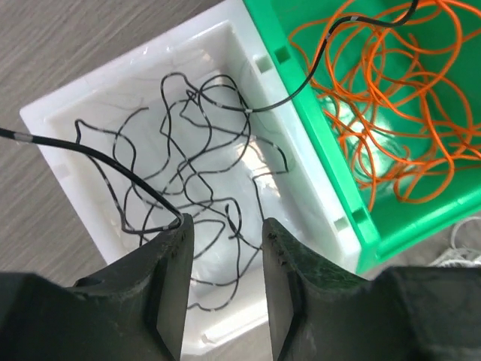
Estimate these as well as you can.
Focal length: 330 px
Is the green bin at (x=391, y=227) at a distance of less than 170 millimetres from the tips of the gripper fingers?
yes
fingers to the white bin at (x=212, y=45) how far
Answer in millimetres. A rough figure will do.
93 millimetres
